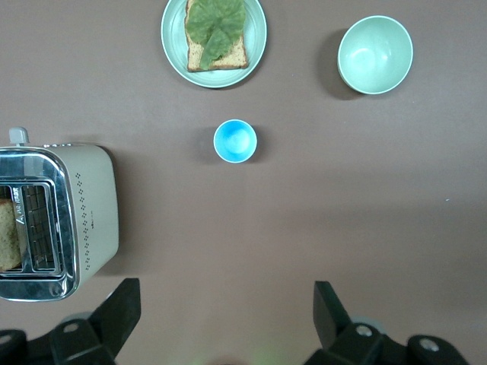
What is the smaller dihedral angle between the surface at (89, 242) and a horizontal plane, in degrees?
88
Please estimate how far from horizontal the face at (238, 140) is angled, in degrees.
8
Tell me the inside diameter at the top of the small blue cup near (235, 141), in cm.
7
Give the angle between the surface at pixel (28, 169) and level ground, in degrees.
1
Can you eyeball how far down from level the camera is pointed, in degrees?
81
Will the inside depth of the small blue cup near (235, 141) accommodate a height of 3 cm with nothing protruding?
Yes
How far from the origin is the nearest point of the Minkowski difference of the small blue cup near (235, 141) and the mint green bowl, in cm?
19
